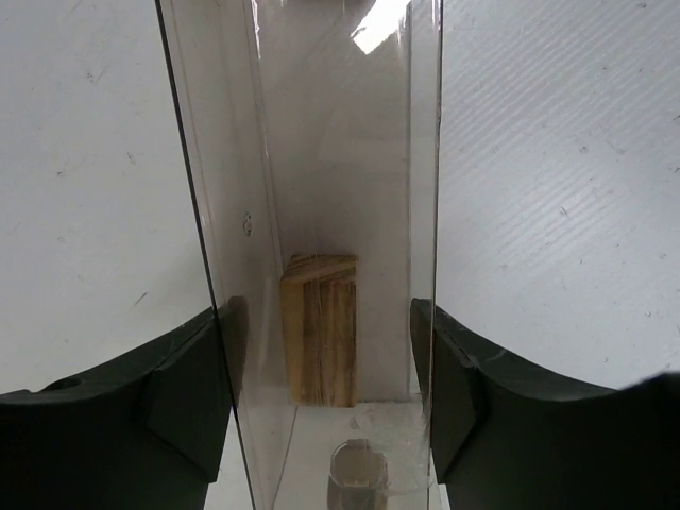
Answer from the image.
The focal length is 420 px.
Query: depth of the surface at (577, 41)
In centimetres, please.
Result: about 14.9 centimetres
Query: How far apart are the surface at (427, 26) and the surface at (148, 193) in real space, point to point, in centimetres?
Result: about 13.2 centimetres
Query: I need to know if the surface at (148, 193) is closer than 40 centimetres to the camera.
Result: yes
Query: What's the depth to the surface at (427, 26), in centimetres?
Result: about 14.9 centimetres
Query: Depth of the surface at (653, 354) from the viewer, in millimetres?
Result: about 196 millimetres
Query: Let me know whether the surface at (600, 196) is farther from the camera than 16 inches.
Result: no
